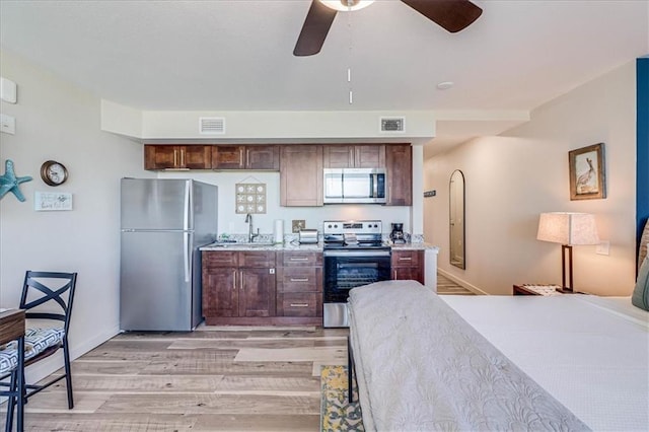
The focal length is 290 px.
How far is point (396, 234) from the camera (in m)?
3.807
